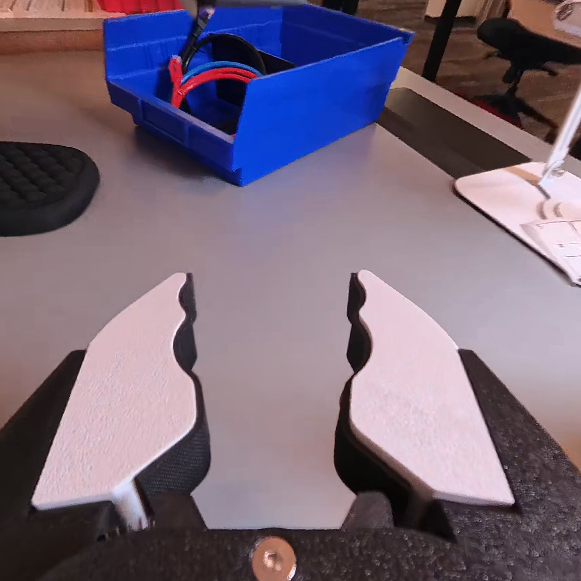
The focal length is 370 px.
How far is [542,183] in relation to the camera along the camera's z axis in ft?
1.410

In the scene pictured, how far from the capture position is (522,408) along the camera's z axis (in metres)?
0.078

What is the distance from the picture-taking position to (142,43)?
0.418 metres

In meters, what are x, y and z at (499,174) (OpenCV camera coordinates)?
(0.238, -0.131, 0.448)

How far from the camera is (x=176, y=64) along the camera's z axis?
16.83 inches

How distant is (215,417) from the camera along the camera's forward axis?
0.212 metres

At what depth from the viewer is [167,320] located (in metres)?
0.099

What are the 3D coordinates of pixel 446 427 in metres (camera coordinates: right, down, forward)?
(0.030, 0.027, 0.073)

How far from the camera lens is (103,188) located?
35.3 centimetres

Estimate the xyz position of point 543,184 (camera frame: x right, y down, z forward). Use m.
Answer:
(0.276, -0.114, 0.430)

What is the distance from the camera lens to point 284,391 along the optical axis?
0.227 meters

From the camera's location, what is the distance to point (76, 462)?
0.063m

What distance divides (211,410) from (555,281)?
0.303 meters
